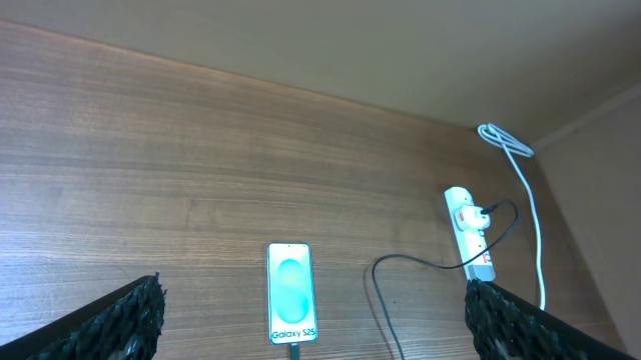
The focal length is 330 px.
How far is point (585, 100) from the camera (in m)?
0.826
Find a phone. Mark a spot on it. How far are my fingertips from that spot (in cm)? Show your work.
Where the fingertips would meet: at (318, 294), depth ≈ 9.5 cm
Phone: at (290, 278), depth ≈ 49.7 cm
Forward = object depth - fingertip depth = 49.7 - 9.5 = 40.2 cm
Right of the fingertips ≈ -4.6 cm
Down from the fingertips ≈ 11.7 cm
Total distance = √(forward² + right² + down²) = √(40.2² + (-4.6)² + 11.7²) = 42.1 cm
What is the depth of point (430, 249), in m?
0.644
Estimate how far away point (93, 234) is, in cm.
42.8
